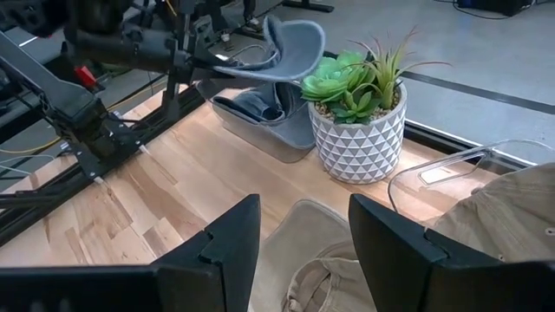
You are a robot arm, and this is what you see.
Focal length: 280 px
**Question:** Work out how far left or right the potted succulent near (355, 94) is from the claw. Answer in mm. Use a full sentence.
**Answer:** To line the gripper up with the potted succulent near (355, 94), it needs to move 82 mm right.

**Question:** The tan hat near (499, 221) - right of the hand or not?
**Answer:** Yes.

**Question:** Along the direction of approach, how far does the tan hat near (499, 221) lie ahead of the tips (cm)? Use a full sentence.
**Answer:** Depth-wise, along the approach, the tan hat near (499, 221) lies in front of the fingers by 16.5 cm.

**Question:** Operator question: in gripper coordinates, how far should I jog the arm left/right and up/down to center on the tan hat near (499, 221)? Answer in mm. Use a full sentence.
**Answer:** To center the tan hat near (499, 221) on the tool axis, the gripper moves 228 mm right and 118 mm down.

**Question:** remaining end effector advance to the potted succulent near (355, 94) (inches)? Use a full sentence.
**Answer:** The axial distance from the jaws to the potted succulent near (355, 94) is 10.3 in.

